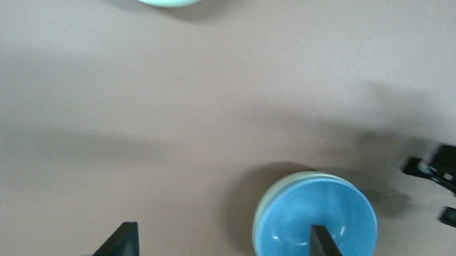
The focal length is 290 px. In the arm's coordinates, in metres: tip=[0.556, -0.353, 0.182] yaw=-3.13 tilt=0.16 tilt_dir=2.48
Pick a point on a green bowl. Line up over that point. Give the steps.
Green bowl: at (263, 206)
Spot straight below the gripper: (214, 154)
Gap right in the picture ≈ 0.050 m
Gap up in the picture ≈ -0.051 m
Picture right, in the arm's axes = (cos(yaw), sin(yaw)) = (cos(-3.13), sin(-3.13)) = (-1.000, -0.012)
Picture up, in the arm's axes = (-sin(yaw), cos(yaw)) = (0.012, -1.000)
Move = gap right × picture right + gap up × picture up = 0.050 × (-1.000, -0.012) + (-0.051) × (0.012, -1.000) = (-0.051, 0.050) m
Target = tip + move = (0.556, -0.353) + (-0.051, 0.050) = (0.505, -0.303) m
Length of the move = √((-0.051)² + 0.050²) = 0.071 m
Lined up before the move (within 0.02 m)? 0.071 ≥ 0.02, so no
